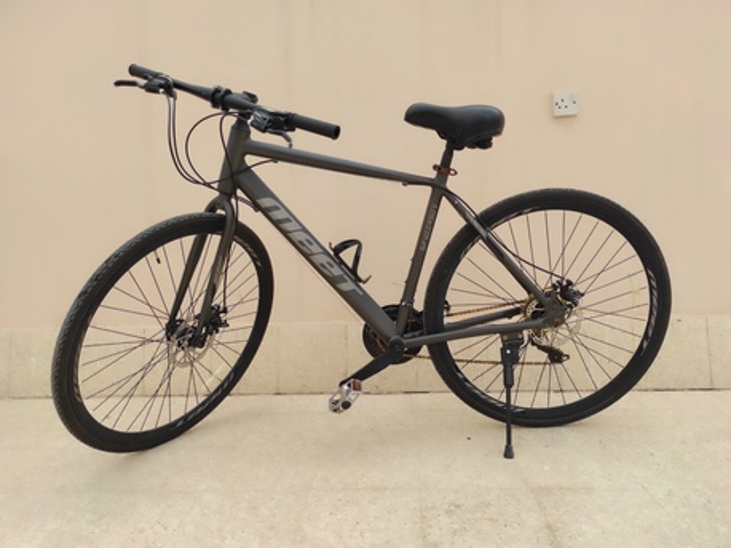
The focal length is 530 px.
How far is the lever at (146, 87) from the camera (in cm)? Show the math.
Endpoints: (114, 81), (176, 92)
Actual span ~ 16.2 cm
Span in the image = sqrt((176 - 114)**2 + (92 - 81)**2) = 63 px
Depth = focal length * actual span / span in the image = 530 * 16.2 / 63 = 136.3 cm
